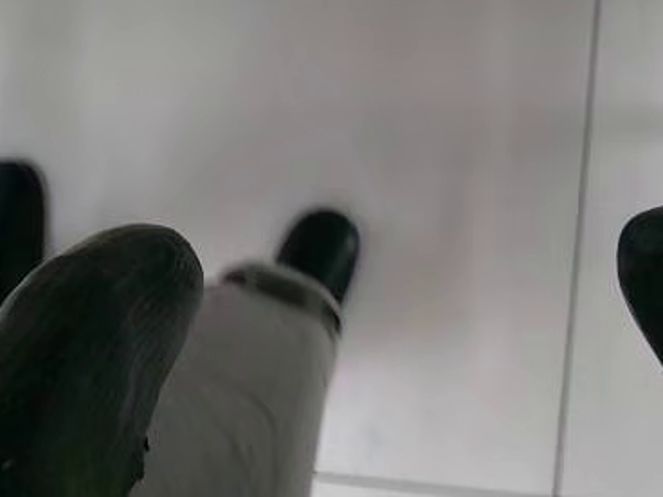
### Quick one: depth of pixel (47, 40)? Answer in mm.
That's 630 millimeters.

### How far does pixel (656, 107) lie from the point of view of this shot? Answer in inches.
Roughly 23 inches from the viewpoint.

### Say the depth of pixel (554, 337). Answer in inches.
Somewhere near 24 inches.

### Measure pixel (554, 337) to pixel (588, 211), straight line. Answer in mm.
Roughly 109 millimeters in a straight line.

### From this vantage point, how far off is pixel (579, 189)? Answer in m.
Somewhere near 0.60 meters.

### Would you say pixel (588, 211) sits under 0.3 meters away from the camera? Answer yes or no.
no

